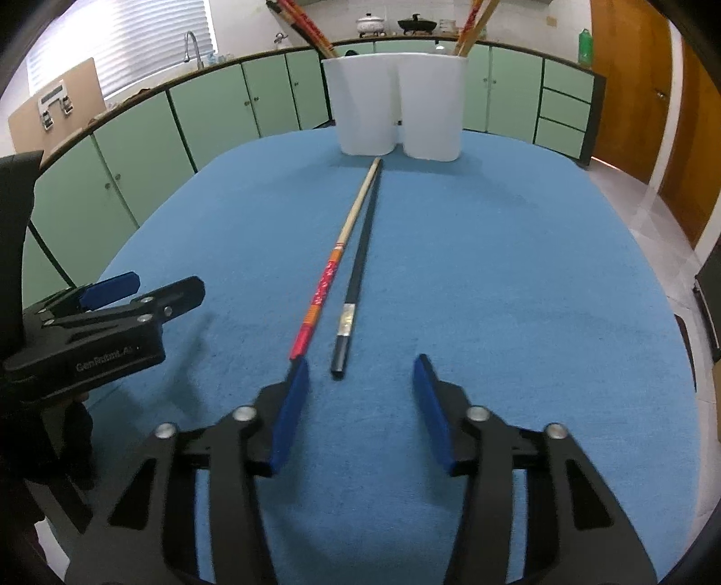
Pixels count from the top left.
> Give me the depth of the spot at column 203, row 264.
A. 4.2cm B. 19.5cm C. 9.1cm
B
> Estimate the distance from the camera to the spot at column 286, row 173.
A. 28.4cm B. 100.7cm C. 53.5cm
A
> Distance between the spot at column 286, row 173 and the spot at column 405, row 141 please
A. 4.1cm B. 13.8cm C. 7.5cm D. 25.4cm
B
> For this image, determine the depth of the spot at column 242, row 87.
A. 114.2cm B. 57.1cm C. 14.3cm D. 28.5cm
A
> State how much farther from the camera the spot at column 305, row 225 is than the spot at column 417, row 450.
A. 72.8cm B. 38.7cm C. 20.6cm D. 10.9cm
D
